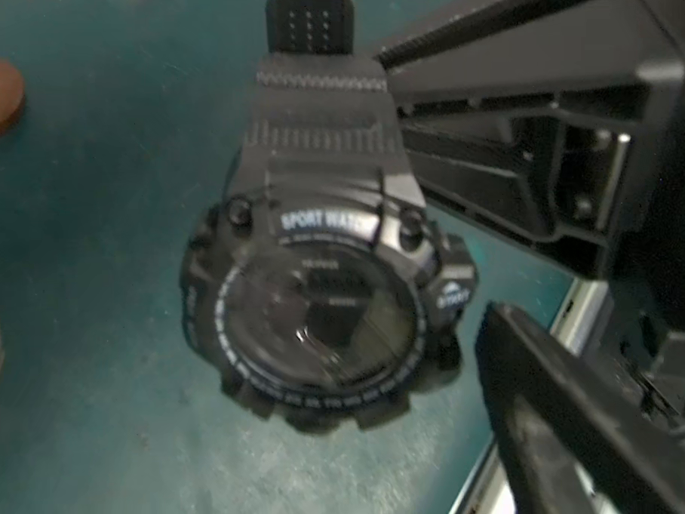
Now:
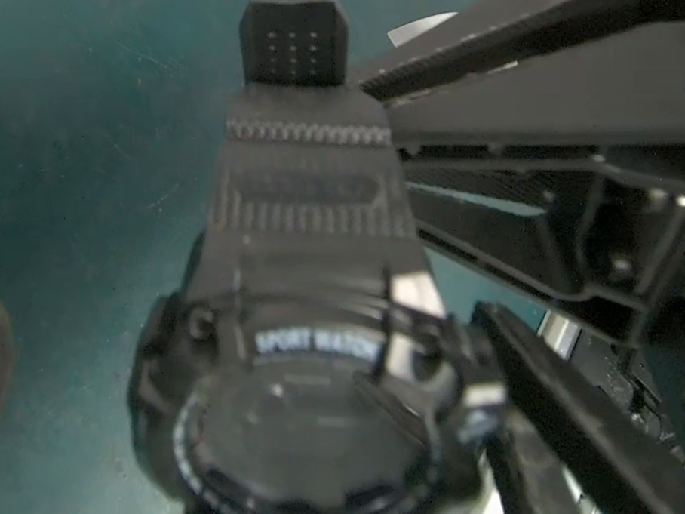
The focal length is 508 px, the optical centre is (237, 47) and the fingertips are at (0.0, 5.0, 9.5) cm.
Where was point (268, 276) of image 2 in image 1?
[290, 177]
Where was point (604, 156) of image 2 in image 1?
[558, 103]
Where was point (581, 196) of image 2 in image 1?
[549, 149]
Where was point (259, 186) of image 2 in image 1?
[283, 116]
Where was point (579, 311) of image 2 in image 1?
[554, 252]
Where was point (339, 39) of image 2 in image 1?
[347, 18]
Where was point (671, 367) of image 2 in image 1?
[628, 292]
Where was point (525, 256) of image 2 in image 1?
[507, 205]
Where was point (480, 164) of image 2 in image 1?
[464, 121]
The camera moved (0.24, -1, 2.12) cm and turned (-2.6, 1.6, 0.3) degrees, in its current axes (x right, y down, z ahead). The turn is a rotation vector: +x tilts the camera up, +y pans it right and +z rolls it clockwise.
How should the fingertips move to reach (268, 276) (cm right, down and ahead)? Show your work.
In image 1: (290, 177)
Lens distortion: small
Corrected for the turn = (290, 177) rotated by (2.6, -1.6, -0.3) degrees = (276, 152)
Parallax in y = 152 - 276 = -124 px
Pixels from centre = 152 - 47 = 105 px
Depth = (focal length × move down - pixels from centre × move ahead) / parallax = (508 × (-1) - 105 × 2.12) / (-124) = (-508 - 222.6) / (-124) = -730.6 / (-124) = 5.9 cm
Right of the camera ≈ 0.4 cm
Down from the camera ≈ 2.5 cm
Offset = (right, down, depth) - fingertips = (0.4, 2.5, 5.9) - (0.0, 5.0, 9.5) = (0.4, -2.5, -3.6) cm
Between the fingers? no
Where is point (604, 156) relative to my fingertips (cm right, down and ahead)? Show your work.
In image 1: (558, 103)
Lens distortion: small
Corrected for the turn = (558, 103) rotated by (2.6, -1.6, -0.3) degrees = (538, 77)
Parallax in y = 77 - 156 = -79 px
Pixels from centre = 77 - 47 = 30 px
Depth = (focal length × move down - pixels from centre × move ahead) / parallax = (508 × (-1) - 30 × 2.12) / (-79) = (-508 - 63.6) / (-79) = -571.6 / (-79) = 7.2 cm
Right of the camera = (x - centre x) × depth / focal length = (604 - 237) × 7.2 / 508 = 5.2 cm
Down from the camera = (y - centre y) × depth / focal length = (156 - 47) × 7.2 / 508 = 1.5 cm
Offset = (right, down, depth) - fingertips = (5.2, 1.5, 7.2) - (0.0, 5.0, 9.5) = (5.2, -3.5, -2.3) cm
Between the fingers? no
